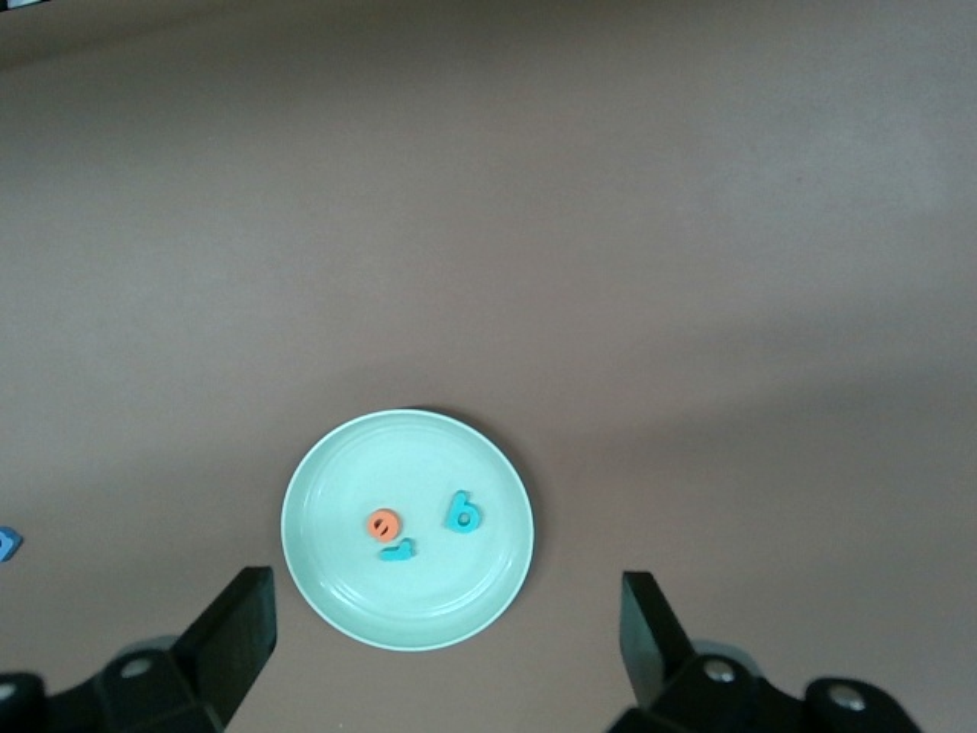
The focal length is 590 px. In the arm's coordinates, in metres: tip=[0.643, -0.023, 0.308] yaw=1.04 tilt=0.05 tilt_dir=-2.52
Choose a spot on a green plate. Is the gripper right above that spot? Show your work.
Green plate: pixel (460, 603)
Where the gripper would land: (491, 405)
Offset right in the image ≈ -0.028 m
Offset up in the image ≈ -0.167 m
Image right, in the arm's axes = (cos(yaw), sin(yaw)) = (cos(1.04), sin(1.04)) = (0.506, 0.862)
Image up, in the arm's axes = (-sin(yaw), cos(yaw)) = (-0.862, 0.506)
Move = offset right * image right + offset up * image up = -0.028 * (0.506, 0.862) + (-0.167) * (-0.862, 0.506) = (0.130, -0.109) m
New position = tip + move = (0.643, -0.023) + (0.130, -0.109) = (0.773, -0.132) m
Distance to move = sqrt(0.130^2 + (-0.109)^2) = 0.170 m
Lined up (within 0.02 m)? 0.170 >= 0.02, so no
